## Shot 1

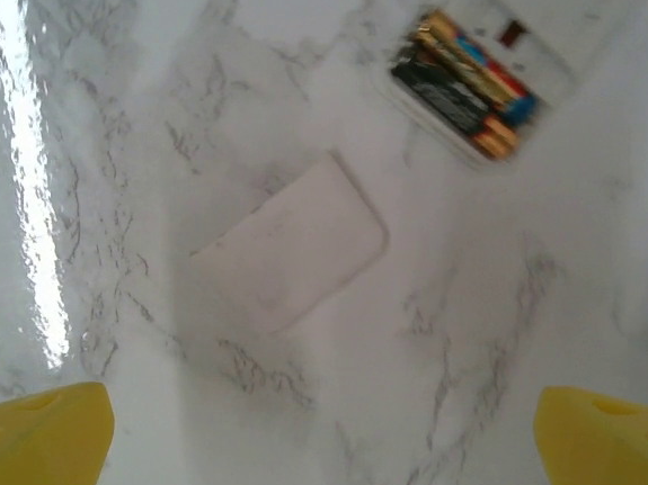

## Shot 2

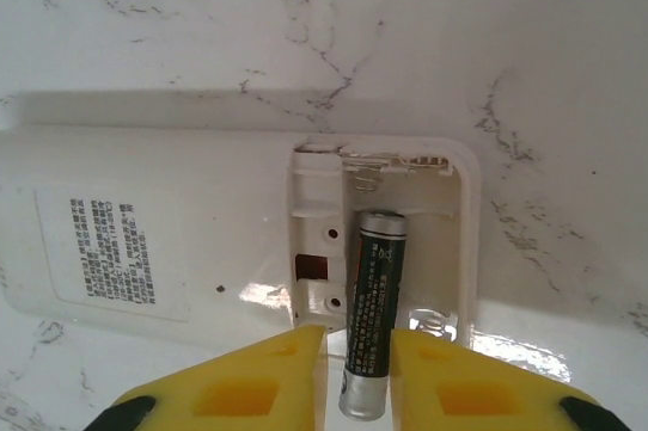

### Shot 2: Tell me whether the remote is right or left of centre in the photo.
Left

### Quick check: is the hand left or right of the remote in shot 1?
Left

